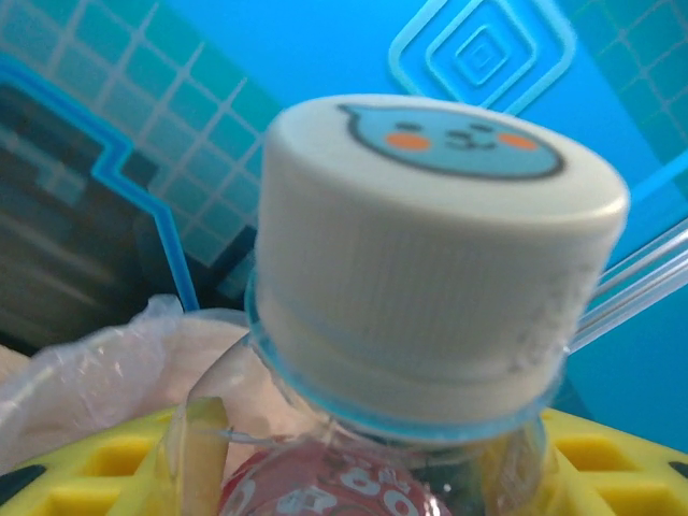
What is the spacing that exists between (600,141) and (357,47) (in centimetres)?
22.2

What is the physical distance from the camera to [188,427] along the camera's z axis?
76 mm

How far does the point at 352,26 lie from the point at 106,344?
0.874 feet

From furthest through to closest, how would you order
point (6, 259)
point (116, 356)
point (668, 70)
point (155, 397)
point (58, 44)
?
point (6, 259) → point (668, 70) → point (58, 44) → point (155, 397) → point (116, 356)

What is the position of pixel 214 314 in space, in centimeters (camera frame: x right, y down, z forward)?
(-8.9, 3.5, 28.4)

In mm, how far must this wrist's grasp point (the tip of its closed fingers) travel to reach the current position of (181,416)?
36

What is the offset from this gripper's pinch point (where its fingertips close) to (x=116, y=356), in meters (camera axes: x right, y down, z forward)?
(-0.119, 0.014, 0.122)

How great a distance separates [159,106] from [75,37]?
0.228 feet

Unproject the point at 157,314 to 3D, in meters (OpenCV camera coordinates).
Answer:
(-0.111, 0.031, 0.246)

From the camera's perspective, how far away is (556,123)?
0.349 metres

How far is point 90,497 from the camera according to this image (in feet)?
0.189

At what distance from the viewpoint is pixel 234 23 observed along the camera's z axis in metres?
0.303

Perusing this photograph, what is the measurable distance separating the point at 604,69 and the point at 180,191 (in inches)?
14.37

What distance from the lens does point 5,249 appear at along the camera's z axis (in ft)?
1.300

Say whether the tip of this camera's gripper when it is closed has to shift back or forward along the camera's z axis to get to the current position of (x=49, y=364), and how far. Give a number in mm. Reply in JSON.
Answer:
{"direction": "forward", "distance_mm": 94}

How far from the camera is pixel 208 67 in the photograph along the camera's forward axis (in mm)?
319

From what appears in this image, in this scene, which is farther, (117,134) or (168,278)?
(168,278)

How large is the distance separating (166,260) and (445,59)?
31.0cm

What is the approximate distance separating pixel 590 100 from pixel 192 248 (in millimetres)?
374

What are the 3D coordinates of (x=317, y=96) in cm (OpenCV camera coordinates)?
(-2.2, -13.2, 33.3)

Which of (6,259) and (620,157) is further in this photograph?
(6,259)

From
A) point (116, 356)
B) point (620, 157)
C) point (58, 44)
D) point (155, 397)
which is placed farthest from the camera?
point (620, 157)

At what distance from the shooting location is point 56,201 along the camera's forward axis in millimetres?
372

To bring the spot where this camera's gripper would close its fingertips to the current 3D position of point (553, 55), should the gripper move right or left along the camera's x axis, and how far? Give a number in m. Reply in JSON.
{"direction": "right", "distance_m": 0.158}

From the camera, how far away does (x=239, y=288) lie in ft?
1.434

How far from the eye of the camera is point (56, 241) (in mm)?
394

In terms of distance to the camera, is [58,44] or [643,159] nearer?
[58,44]
